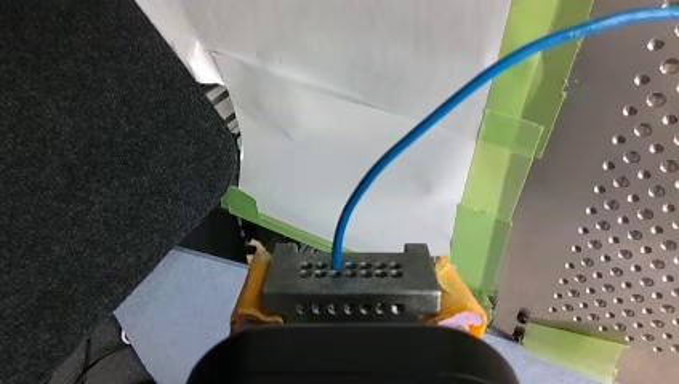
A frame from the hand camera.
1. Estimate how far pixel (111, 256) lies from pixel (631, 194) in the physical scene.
16.5 in.
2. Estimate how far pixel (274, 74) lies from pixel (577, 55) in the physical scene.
10.0 in.
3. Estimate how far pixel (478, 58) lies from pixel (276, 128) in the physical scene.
9.1 in.
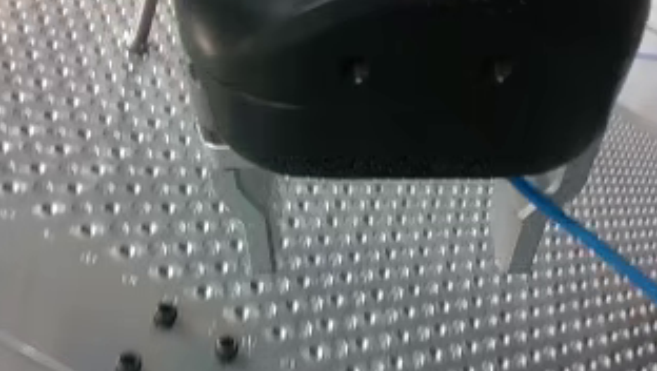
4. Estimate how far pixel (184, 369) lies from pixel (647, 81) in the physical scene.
38.4 in.
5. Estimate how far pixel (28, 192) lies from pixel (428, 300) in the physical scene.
8.5 in.
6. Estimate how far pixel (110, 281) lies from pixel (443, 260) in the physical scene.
8.1 in.
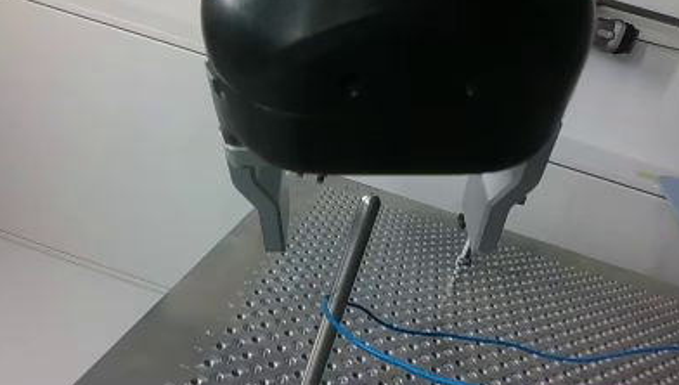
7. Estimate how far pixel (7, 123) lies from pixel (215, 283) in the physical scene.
50.2 in.
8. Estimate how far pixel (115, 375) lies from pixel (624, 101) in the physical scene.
51.6 in.
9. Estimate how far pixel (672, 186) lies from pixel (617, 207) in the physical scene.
4.6 in.
